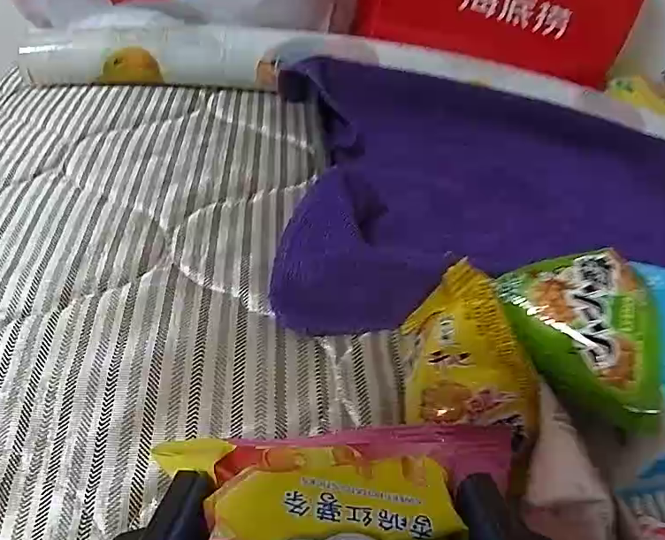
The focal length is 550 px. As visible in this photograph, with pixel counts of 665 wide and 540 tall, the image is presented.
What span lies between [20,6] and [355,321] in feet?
1.152

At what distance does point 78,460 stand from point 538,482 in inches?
5.86

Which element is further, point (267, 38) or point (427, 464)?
point (267, 38)

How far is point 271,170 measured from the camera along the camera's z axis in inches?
11.95

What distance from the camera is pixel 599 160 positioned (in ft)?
1.296

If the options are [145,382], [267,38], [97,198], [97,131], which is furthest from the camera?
[267,38]

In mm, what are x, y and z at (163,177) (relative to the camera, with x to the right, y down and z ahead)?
(-91, -52, 284)

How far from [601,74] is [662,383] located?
37.9cm

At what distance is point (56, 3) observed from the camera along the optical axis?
32.4 cm

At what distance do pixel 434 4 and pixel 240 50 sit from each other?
166mm

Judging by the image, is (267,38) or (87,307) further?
(267,38)

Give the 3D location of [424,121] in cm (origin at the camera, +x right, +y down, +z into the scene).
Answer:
(6.3, -10.5, 36.8)

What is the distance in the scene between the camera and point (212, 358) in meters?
0.202

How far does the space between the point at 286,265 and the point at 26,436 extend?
0.118m

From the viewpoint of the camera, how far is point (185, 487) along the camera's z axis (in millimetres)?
94

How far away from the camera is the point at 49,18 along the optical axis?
33.1 cm

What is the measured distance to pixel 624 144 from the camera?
40.3 cm

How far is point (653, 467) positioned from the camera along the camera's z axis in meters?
0.159

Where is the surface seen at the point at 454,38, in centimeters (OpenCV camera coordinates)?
(10.0, -19.6, 41.8)

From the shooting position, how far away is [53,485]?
152 millimetres

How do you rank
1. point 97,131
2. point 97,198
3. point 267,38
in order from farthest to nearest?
point 267,38 → point 97,131 → point 97,198

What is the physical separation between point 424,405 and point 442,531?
0.082m

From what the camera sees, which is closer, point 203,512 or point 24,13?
point 203,512
